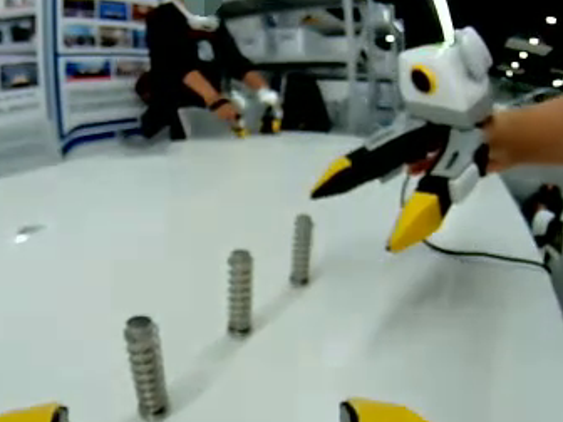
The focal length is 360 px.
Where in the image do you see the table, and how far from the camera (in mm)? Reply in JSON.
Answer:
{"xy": [158, 191], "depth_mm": 575}

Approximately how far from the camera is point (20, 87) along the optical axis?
165.5 cm

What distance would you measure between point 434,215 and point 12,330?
0.32 metres

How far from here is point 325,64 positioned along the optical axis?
8.392 ft

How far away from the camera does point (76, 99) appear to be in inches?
80.47

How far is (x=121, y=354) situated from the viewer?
0.19 m

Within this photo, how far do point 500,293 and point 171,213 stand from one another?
0.41 meters

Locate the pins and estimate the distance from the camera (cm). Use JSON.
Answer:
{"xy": [144, 367], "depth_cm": 14.2}

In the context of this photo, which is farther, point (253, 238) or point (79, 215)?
point (79, 215)

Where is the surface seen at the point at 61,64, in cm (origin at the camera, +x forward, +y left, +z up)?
(187.7, 138.0, 101.9)

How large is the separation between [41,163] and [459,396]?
3.780 feet

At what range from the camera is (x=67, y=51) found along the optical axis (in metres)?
1.90

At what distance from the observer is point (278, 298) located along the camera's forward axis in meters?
0.27

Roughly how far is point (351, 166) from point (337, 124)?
8.153ft

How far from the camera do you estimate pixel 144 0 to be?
236.9cm

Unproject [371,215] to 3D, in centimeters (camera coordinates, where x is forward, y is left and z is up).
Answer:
(49.5, -12.8, -0.4)

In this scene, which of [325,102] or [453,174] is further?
[325,102]

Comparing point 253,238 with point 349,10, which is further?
point 349,10

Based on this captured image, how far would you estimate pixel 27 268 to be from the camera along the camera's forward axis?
0.28 meters
